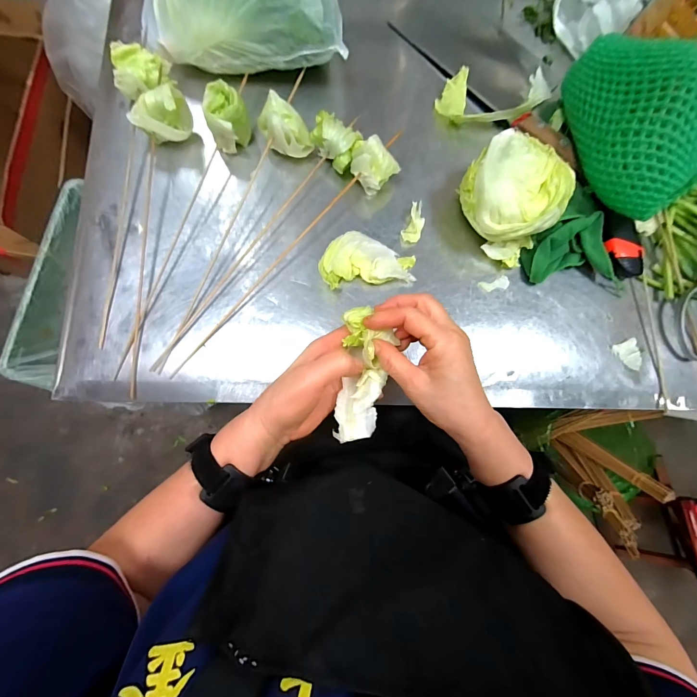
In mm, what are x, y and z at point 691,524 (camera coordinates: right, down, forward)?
(757, 387, 735)

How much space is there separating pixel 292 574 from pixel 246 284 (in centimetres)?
30.7

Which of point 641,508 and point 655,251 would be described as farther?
point 641,508

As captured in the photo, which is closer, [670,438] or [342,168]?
[342,168]

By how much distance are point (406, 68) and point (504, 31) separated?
0.170 metres

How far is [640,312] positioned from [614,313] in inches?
1.41

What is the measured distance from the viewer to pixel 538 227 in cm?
36.8

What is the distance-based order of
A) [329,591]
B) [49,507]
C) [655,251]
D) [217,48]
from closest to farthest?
[329,591]
[217,48]
[655,251]
[49,507]

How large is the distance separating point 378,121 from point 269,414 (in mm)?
412

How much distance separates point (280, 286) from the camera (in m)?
0.400

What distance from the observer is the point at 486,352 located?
39.7 centimetres

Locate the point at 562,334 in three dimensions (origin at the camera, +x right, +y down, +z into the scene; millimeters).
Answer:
(257, -17, 400)

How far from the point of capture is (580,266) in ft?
1.377

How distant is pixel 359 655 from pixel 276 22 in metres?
0.558

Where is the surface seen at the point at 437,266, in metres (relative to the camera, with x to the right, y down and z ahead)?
(0.111, -0.102, 0.416)

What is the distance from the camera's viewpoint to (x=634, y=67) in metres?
0.372

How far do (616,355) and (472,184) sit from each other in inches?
10.55

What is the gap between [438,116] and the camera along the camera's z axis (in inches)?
17.64

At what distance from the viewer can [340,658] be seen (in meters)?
0.152

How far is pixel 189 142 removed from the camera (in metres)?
0.428

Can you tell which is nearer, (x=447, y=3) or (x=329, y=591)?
(x=329, y=591)

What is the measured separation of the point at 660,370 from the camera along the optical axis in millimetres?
408

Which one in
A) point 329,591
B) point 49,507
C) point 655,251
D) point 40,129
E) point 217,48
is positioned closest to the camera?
point 329,591
